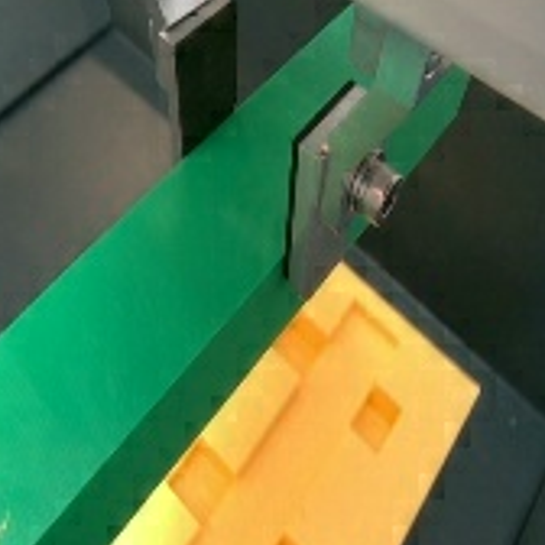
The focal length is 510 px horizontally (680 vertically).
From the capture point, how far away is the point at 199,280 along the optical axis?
0.127 meters

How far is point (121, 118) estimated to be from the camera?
512 millimetres

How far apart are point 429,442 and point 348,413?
2.16 inches

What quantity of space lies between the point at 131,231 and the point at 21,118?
0.441 metres

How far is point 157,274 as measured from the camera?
0.127 meters

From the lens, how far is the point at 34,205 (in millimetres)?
457

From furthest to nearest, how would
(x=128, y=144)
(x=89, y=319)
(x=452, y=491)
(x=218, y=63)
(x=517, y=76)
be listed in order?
(x=128, y=144)
(x=452, y=491)
(x=218, y=63)
(x=89, y=319)
(x=517, y=76)

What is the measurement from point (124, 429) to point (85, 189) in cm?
39.9

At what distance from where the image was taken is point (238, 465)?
32.2 cm

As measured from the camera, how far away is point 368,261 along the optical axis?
0.469m

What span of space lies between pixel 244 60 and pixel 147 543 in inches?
12.54

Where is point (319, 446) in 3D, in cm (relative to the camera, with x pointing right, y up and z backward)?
(3.2, -8.9, -34.6)

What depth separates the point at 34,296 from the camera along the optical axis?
41.7 centimetres

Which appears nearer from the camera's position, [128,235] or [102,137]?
[128,235]

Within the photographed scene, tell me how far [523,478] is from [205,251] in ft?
1.187

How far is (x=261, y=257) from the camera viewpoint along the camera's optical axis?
0.430ft

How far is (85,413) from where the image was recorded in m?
0.108

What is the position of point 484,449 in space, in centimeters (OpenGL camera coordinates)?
(16.6, -10.4, -40.4)

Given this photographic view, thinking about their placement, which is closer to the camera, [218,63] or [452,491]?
[218,63]

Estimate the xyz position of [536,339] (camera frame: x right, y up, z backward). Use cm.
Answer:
(19.4, -3.7, -38.7)

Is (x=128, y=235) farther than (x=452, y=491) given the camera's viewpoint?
No

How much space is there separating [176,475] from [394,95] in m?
0.269

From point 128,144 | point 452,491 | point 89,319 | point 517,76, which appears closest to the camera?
point 517,76
